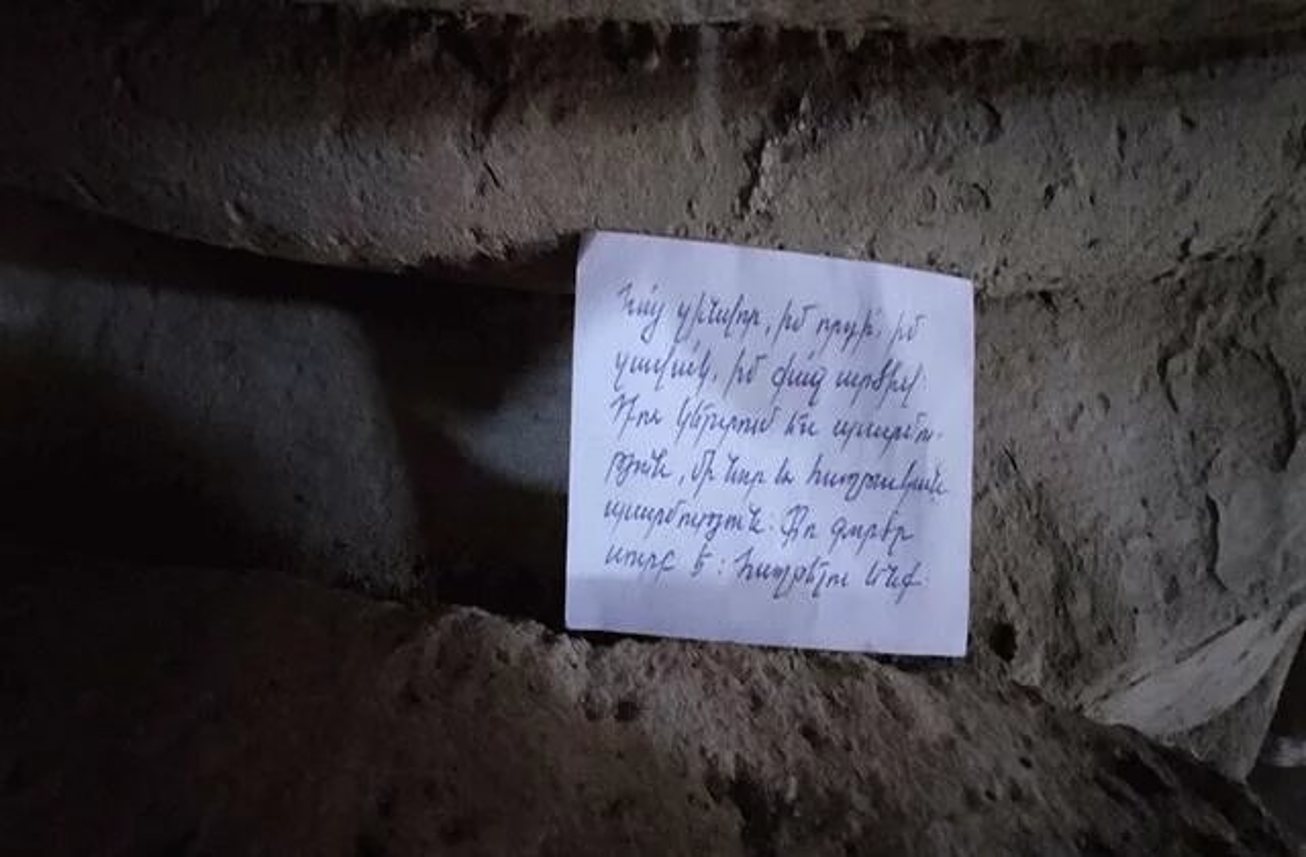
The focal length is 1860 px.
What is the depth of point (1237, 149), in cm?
42.3
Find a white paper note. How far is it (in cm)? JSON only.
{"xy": [768, 449], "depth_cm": 42.0}
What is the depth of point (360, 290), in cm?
44.6
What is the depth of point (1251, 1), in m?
0.388
